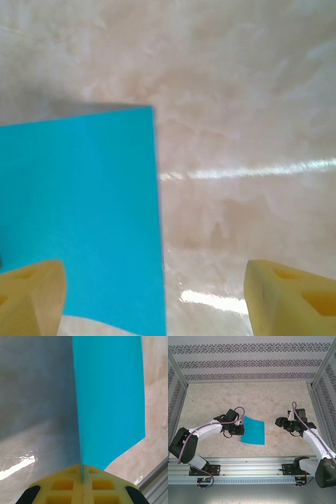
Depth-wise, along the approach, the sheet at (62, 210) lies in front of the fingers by 160 millimeters.
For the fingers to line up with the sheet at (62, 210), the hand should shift 84 millimeters to the left.
